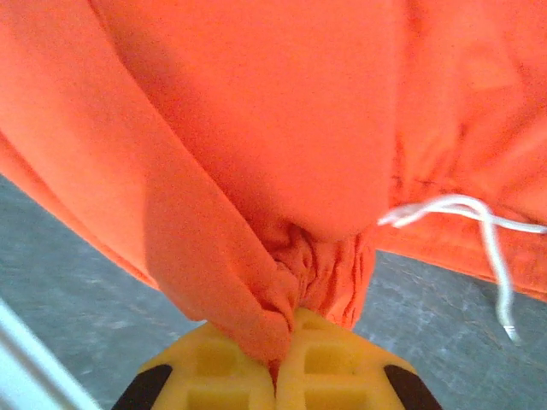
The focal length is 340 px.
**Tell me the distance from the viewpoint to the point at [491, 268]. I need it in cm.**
Approximately 20.7 cm.

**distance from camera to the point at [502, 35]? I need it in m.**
Roughly 0.176 m.

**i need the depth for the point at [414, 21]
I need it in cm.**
16.9 cm from the camera.

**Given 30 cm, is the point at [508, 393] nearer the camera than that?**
yes

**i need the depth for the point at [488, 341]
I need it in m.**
0.217 m, roughly.

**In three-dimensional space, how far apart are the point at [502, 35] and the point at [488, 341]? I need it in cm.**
roughly 18.6 cm

